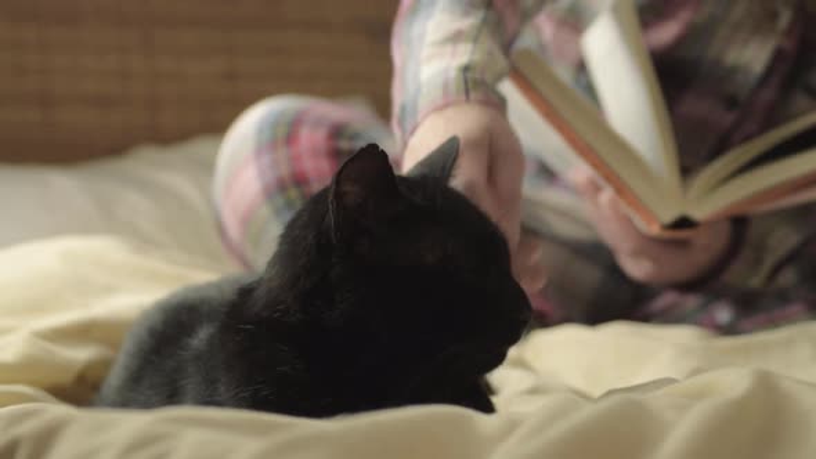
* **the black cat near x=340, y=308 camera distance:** 77 centimetres
